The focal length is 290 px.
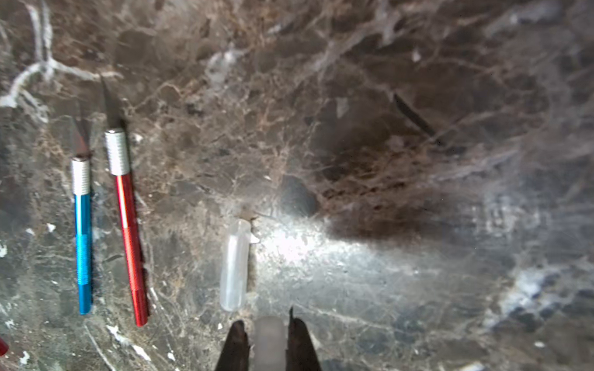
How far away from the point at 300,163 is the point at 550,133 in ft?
0.23

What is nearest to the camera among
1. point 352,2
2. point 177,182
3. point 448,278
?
point 352,2

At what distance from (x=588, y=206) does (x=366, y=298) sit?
0.07 meters

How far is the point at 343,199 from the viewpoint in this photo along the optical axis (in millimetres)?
112

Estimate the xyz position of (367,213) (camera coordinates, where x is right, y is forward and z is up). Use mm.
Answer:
(25, 111, -9)

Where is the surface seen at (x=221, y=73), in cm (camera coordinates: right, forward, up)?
(-2.9, 10.6, 4.0)

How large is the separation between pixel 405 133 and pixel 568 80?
0.04m

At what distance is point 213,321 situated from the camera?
16.2 cm

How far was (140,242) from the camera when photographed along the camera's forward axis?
0.514 ft

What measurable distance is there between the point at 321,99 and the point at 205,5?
0.171 feet

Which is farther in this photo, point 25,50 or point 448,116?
point 25,50

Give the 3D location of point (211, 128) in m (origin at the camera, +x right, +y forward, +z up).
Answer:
(-0.035, 0.117, 0.022)

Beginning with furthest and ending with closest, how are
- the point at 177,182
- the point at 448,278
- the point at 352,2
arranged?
the point at 177,182
the point at 448,278
the point at 352,2

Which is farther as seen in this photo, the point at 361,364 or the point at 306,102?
the point at 361,364

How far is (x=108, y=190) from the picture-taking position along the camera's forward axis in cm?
15.0

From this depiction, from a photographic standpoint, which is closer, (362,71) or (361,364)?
(362,71)

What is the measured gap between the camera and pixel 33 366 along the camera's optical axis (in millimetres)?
278

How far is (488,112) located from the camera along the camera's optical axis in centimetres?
8.9

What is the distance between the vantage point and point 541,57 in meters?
0.08

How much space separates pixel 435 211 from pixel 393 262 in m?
0.02

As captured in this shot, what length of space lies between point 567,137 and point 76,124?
0.19m

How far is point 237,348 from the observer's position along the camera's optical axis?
7.9 centimetres

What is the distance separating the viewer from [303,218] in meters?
0.12
